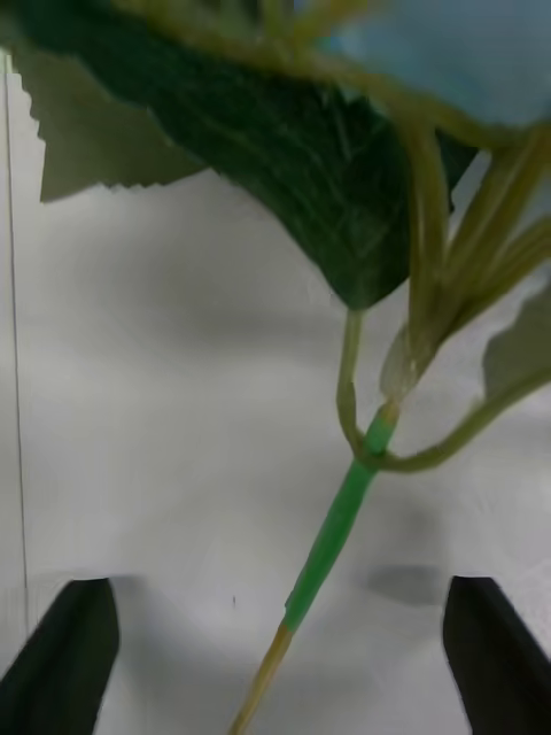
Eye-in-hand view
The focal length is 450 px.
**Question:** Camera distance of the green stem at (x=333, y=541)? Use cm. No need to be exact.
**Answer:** Approximately 11 centimeters.

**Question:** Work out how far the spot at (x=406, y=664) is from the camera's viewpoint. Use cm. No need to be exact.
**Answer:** The spot at (x=406, y=664) sits about 11 centimeters away.

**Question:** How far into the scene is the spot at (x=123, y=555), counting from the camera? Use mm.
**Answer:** The spot at (x=123, y=555) sits about 107 millimeters away.

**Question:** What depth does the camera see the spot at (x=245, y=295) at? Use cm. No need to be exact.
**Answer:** Depth: 10 centimeters.

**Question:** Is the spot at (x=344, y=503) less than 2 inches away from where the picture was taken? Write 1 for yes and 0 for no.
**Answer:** 0

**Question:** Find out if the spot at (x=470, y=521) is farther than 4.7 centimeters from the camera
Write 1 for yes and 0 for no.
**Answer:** 1

